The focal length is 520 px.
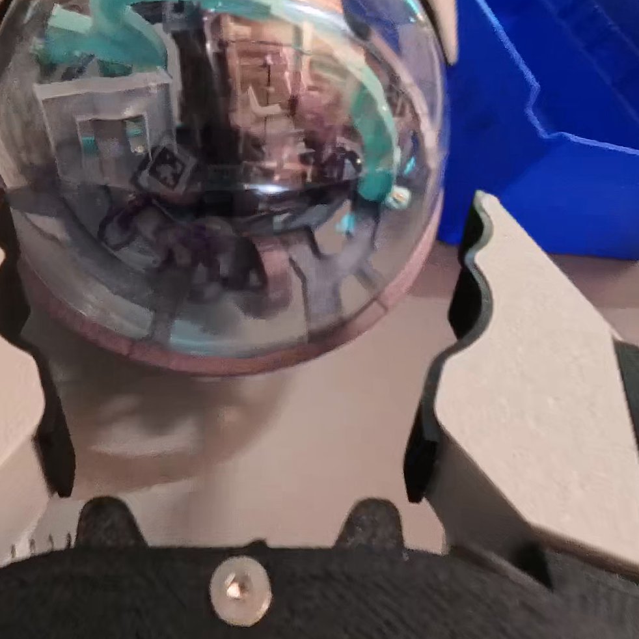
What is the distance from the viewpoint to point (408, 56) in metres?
0.135

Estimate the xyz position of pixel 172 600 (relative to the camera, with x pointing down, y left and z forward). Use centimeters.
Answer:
(2.5, 1.4, 5.3)

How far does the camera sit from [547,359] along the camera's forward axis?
8.8cm

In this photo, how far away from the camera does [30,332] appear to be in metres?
0.197

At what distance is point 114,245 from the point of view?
12.5 centimetres

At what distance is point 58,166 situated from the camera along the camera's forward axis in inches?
4.71

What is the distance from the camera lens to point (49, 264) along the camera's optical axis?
4.95 inches

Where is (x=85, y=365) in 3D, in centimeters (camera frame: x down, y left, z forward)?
(1.7, 9.4, 20.3)

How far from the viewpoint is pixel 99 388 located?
0.202m

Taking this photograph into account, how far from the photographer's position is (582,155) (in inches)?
10.24

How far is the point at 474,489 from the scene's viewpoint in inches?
2.88
